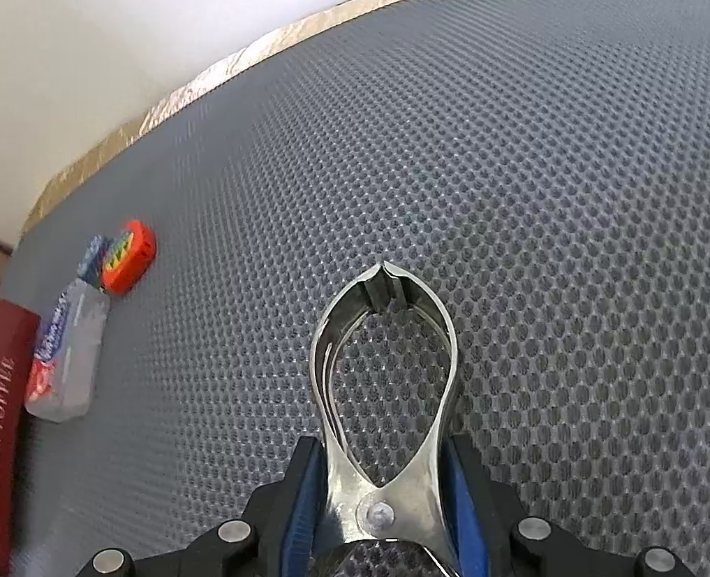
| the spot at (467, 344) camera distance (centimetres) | 13.1 |
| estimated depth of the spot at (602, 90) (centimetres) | 14.8 |
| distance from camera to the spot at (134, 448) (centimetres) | 19.0 |
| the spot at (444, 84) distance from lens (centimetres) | 19.4 |
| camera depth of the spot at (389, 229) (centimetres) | 16.6 |
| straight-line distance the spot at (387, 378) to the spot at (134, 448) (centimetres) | 14.6 |
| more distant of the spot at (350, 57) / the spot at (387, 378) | spot at (350, 57) |
